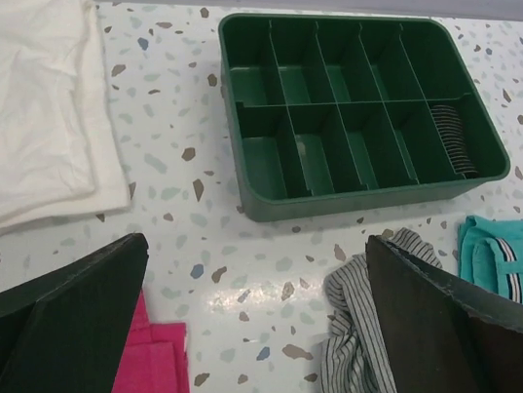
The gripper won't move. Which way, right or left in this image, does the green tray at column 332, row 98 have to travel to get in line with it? left
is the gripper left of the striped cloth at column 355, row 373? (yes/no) Yes
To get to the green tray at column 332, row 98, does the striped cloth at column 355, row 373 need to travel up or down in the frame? up
